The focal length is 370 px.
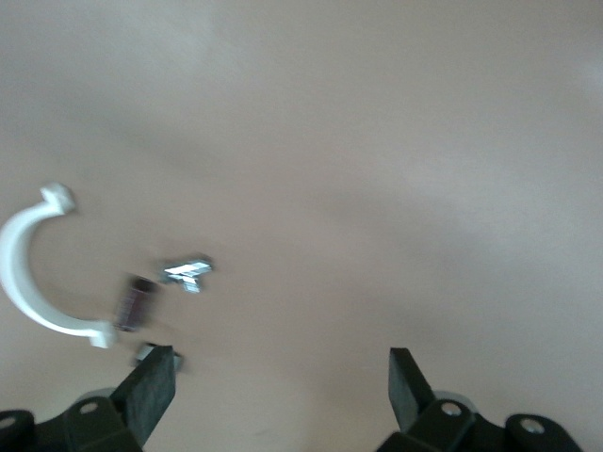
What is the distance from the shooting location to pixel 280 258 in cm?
43.8

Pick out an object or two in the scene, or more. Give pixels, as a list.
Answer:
- white curved cable [24,273]

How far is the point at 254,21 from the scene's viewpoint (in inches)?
14.51

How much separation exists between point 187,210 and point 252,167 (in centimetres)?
9.2

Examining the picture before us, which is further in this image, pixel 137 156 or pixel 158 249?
pixel 158 249

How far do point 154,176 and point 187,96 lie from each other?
9.7 cm

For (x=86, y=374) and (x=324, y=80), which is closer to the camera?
(x=324, y=80)

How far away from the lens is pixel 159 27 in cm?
37.0

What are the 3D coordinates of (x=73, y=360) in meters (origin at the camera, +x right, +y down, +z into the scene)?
(-0.303, 0.171, 0.476)

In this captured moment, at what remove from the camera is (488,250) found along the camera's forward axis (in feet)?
1.436

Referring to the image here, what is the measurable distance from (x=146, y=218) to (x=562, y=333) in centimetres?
54.1

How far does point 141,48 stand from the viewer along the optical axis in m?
0.375

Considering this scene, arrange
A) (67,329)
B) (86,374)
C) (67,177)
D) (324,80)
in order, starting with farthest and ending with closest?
(86,374)
(67,329)
(67,177)
(324,80)

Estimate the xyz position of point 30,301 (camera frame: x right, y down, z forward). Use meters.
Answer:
(-0.331, 0.087, 0.437)

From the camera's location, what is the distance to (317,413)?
50.1cm

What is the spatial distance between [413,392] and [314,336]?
36.2 cm

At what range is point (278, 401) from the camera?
0.495 m

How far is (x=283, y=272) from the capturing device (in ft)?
1.455
